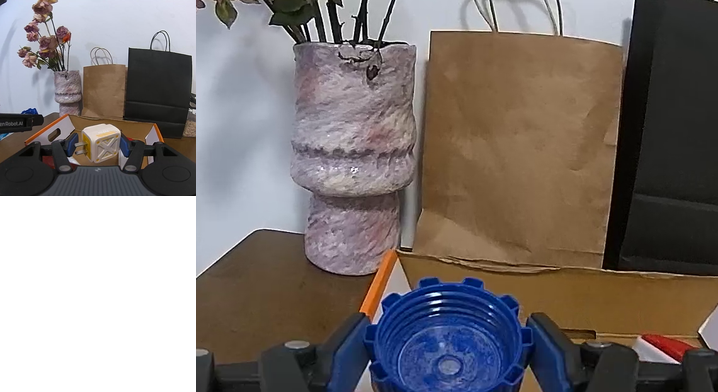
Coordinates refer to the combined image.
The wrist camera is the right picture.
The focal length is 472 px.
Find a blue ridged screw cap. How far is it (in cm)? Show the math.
Pixel: (449, 351)
Opposite edges: (368, 352), (531, 352)
Span in the image = 531 − 368 = 163 px
Physical span ≈ 4.8 cm
Depth = focal length × physical span ÷ span in the image = 472 × 4.8 ÷ 163 = 13.9 cm
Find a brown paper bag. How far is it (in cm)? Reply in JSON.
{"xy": [519, 147], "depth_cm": 46.5}
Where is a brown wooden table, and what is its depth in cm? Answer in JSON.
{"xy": [245, 286], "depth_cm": 44.6}
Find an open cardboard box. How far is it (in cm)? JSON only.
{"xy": [629, 292], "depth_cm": 39.5}
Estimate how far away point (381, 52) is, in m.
0.41
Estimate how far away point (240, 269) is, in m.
0.48
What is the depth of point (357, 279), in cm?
48.5
